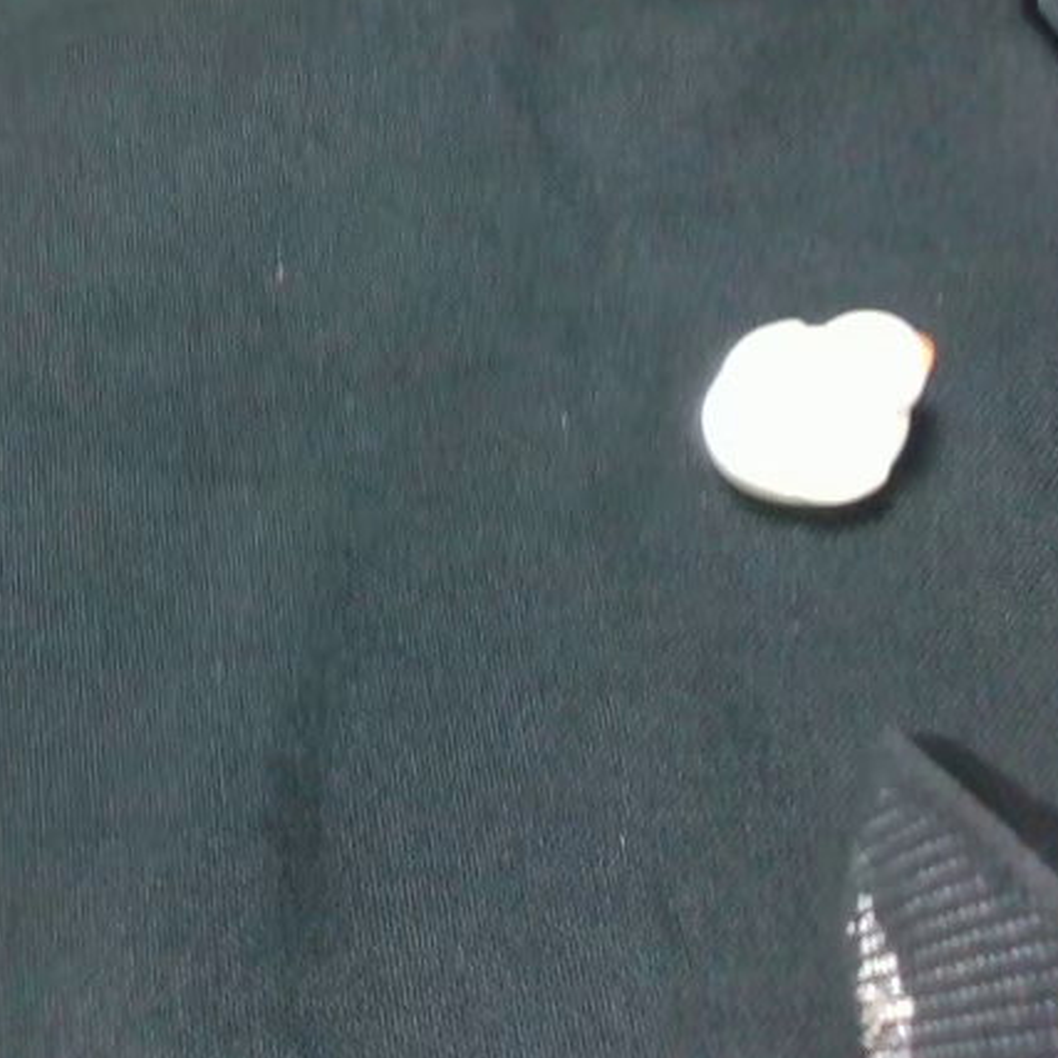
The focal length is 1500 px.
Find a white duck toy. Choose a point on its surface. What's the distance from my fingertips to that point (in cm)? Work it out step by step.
Where the fingertips would meet: pixel (397, 846), depth ≈ 12.4 cm
White duck toy: pixel (806, 410), depth ≈ 34.3 cm
Forward = object depth − fingertip depth = 34.3 − 12.4 = 21.9 cm
Right of the fingertips ≈ 9.9 cm
Down from the fingertips ≈ -4.6 cm
Distance = √(forward² + right² + down²) = √(21.9² + 9.9² + (-4.6)²) = 24.5 cm
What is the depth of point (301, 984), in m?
0.322
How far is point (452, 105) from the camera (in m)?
0.411
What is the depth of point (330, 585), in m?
0.356
